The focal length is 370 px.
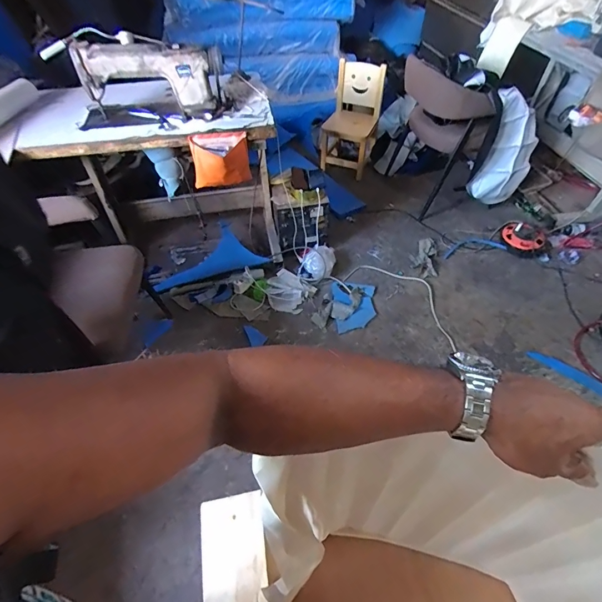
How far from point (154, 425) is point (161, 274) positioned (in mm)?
1788

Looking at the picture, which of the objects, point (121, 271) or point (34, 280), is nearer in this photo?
point (34, 280)

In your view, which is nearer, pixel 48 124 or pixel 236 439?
pixel 236 439

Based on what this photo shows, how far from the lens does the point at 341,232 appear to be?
2170 millimetres

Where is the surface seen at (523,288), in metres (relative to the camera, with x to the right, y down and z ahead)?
(1.125, -0.063, 1.891)

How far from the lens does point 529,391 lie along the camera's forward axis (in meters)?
0.302

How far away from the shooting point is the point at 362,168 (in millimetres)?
2550

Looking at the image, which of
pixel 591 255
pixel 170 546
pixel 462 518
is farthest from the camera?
pixel 591 255

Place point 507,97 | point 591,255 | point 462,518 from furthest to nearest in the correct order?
point 591,255, point 507,97, point 462,518

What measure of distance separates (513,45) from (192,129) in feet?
6.636

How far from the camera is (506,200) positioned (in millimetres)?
2211

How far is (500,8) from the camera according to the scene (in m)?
2.092

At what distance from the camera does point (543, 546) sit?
20.32 inches

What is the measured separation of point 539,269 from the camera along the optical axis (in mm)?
1992

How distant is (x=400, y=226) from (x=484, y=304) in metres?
0.653

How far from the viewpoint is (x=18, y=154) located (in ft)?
4.245

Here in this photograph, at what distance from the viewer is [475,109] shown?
1772mm

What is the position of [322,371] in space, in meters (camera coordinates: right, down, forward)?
(0.017, 0.056, 0.295)

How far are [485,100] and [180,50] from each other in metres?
1.358

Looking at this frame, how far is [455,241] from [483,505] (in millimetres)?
1871

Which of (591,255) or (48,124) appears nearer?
(48,124)

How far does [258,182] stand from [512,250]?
1.427m

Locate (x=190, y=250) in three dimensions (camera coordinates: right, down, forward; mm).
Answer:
(-583, -265, 1973)
